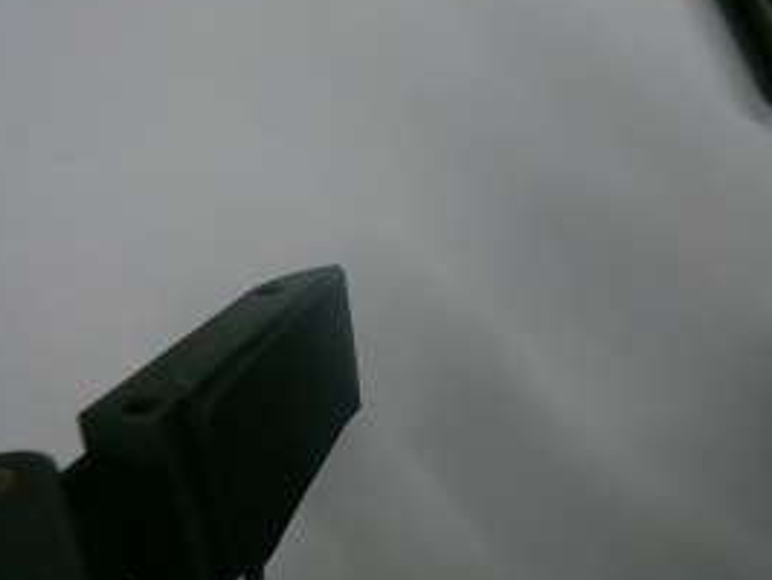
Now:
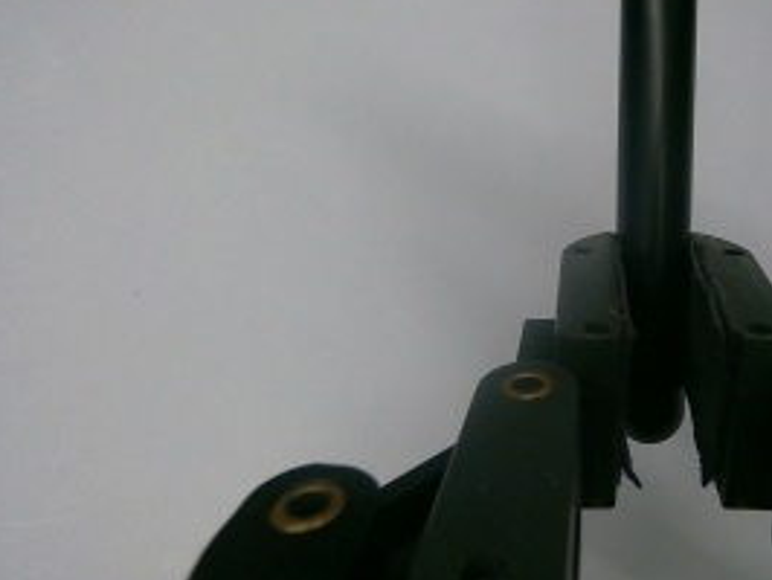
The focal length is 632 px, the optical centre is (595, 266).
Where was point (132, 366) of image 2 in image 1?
[186, 29]
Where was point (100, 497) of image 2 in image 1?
[159, 156]
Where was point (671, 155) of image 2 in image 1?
moved
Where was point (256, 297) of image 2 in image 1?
out of view
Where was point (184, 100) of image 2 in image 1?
out of view
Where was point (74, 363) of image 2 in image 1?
[121, 17]
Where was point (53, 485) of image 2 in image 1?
[110, 138]
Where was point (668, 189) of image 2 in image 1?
moved
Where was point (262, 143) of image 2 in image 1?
out of view
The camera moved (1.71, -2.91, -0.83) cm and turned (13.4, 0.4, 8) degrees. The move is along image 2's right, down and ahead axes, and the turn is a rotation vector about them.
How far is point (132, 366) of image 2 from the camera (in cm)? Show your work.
In image 1: (186, 29)
Lens distortion: small
With the camera's turn undone = (186, 29) rotated by (-13.4, -0.4, -8) degrees = (181, 241)
Disparity in y = 241 − 366 = -125 px
Pixels from centre = 241 − 266 = -25 px
Depth = (focal length × move down − pixels from centre × move ahead) / disparity = (632 × (-2.91) − (-25) × (-0.83)) / (-125) = (-1839.12 − 20.75) / (-125) = -1859.87 / (-125) = 14.9 cm
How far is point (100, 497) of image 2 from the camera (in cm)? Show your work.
In image 1: (159, 156)
Lens distortion: small
With the camera's turn undone = (159, 156) rotated by (-13.4, -0.4, -8) degrees = (153, 366)
Disparity in y = 366 − 497 = -131 px
Pixels from centre = 366 − 266 = 100 px
Depth = (focal length × move down − pixels from centre × move ahead) / disparity = (632 × (-2.91) − 100 × (-0.83)) / (-131) = (-1839.12 − (-83)) / (-131) = -1756.12 / (-131) = 13.4 cm
